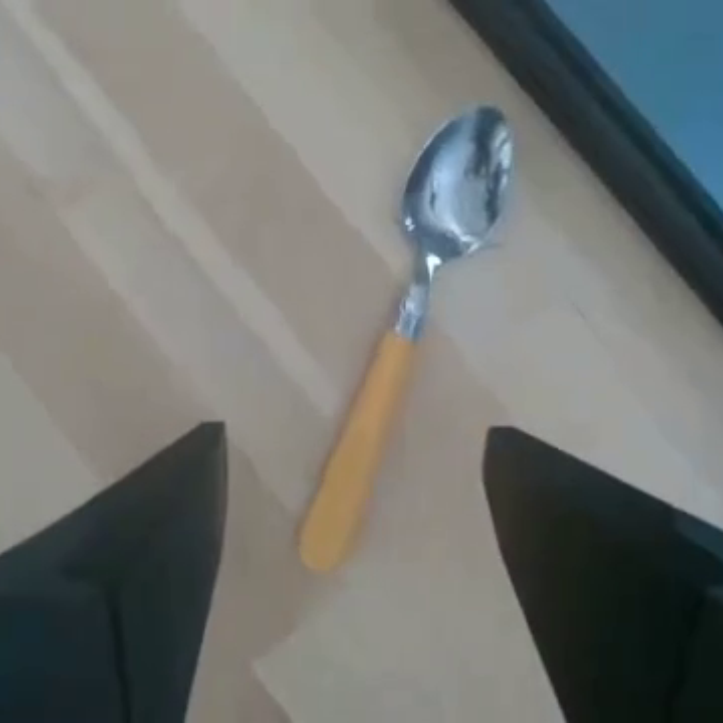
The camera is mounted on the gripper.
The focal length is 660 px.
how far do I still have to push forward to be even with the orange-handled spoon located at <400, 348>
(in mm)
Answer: 150 millimetres or so.
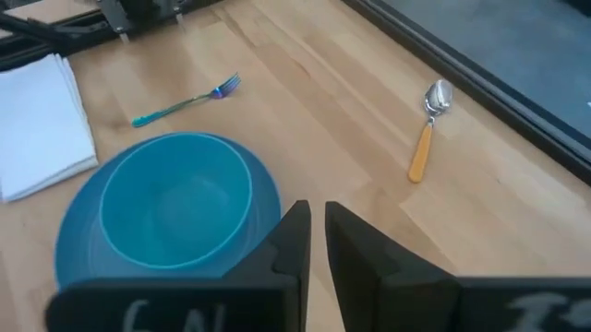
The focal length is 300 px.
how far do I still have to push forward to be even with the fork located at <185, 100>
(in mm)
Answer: 388 millimetres or so.
